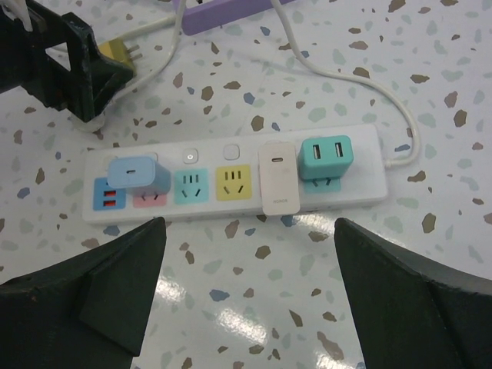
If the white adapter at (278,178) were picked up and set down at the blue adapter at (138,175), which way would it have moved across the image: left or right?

left

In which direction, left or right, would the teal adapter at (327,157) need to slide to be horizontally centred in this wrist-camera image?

left

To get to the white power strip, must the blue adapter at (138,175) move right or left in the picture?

right

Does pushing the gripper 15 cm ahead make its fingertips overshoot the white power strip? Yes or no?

yes

